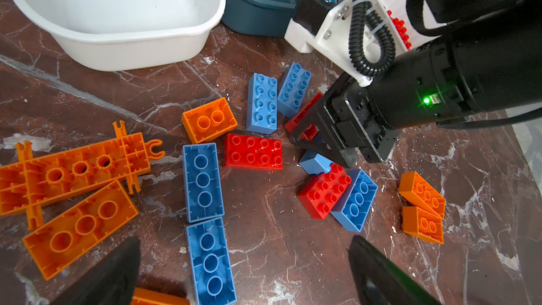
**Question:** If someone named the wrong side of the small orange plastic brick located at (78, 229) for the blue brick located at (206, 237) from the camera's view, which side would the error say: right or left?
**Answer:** left

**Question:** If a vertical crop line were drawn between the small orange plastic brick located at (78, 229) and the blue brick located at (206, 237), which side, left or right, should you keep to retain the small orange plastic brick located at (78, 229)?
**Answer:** left

